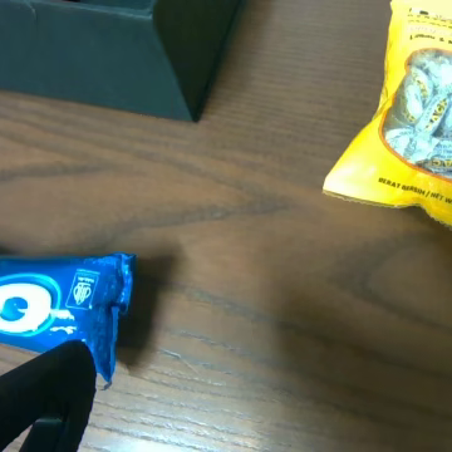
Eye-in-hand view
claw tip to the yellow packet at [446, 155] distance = 0.148m
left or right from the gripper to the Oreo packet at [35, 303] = left
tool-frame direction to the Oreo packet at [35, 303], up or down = down
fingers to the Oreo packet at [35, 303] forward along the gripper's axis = 0.067m
